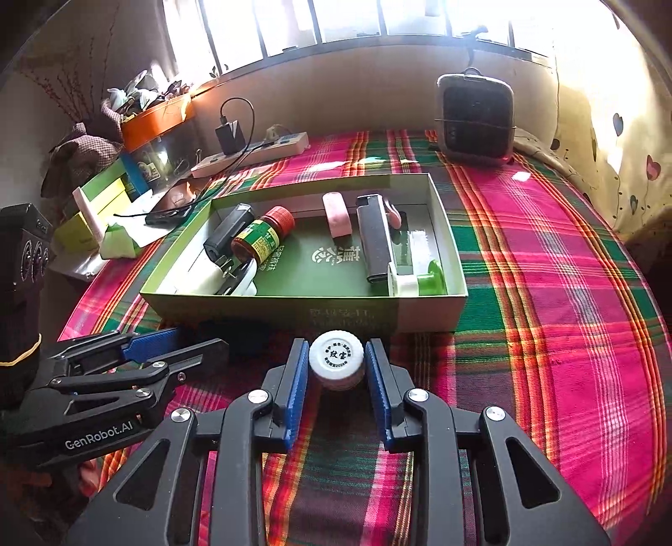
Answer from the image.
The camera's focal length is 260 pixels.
Question: which is nearer, the point at column 299, row 303 or the point at column 380, row 141
Answer: the point at column 299, row 303

Question: Which of these two is further from the camera: the point at column 370, row 217, the point at column 540, row 312?
Answer: the point at column 370, row 217

Question: What is the direct line distance between the point at column 540, row 312 and the point at column 349, row 427?
Answer: 14.9 cm

Question: Where along the depth axis is the point at column 307, row 351, counting from the camera?
Answer: 11.5 cm

Question: Give me the direct distance from the point at column 380, row 141 to the point at column 447, row 195.
Answer: 23.1 cm

Question: which one closer to camera, the point at column 447, row 195 or the point at column 349, row 427?
Answer: the point at column 349, row 427

Question: Taking depth into account, what's the distance between the point at column 307, row 351 and the point at column 299, row 303?
Answer: 3.5 cm

